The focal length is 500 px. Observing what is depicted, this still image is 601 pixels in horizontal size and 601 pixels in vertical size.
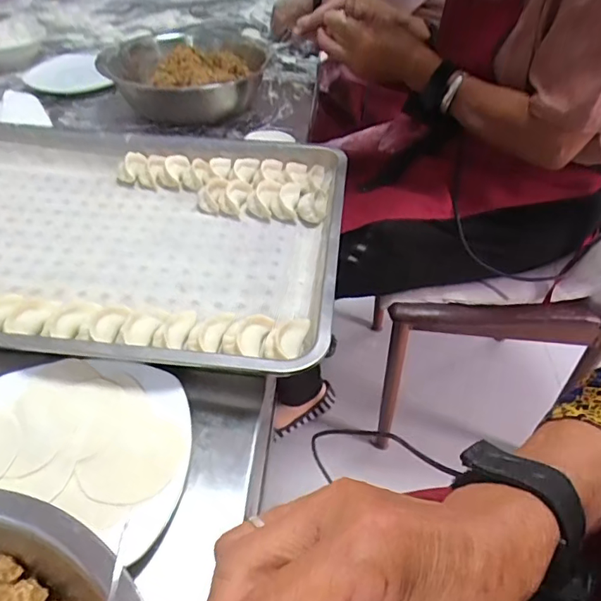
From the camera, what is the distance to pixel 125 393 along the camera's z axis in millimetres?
409

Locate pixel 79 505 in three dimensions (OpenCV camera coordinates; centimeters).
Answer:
(-15.0, 13.9, 34.0)

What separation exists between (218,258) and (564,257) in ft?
1.717

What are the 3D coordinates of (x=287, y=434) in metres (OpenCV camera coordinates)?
(-0.028, 0.287, 1.071)

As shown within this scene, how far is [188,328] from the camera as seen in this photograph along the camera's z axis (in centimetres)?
46.1

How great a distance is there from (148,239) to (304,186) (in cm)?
20.6

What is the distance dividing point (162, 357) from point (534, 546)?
289 mm

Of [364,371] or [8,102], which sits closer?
[8,102]

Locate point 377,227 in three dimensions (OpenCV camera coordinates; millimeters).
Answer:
(106, -101, 693)

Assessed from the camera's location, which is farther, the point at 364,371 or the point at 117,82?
the point at 364,371

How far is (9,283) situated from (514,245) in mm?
661

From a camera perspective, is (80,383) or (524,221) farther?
(524,221)

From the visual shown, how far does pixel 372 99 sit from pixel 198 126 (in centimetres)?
29.4

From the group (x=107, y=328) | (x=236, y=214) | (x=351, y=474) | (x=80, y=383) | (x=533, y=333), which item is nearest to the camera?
(x=80, y=383)

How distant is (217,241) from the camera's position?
0.589 metres

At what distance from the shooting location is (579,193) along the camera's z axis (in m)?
0.705

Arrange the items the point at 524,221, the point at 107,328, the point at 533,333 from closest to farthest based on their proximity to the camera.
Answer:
the point at 107,328 < the point at 524,221 < the point at 533,333

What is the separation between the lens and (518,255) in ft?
2.429

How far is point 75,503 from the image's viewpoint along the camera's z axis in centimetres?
34.0

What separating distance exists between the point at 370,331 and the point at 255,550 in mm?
1154

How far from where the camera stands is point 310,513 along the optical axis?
19.0 cm

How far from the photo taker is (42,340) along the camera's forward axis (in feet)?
1.342

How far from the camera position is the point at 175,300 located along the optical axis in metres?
0.518
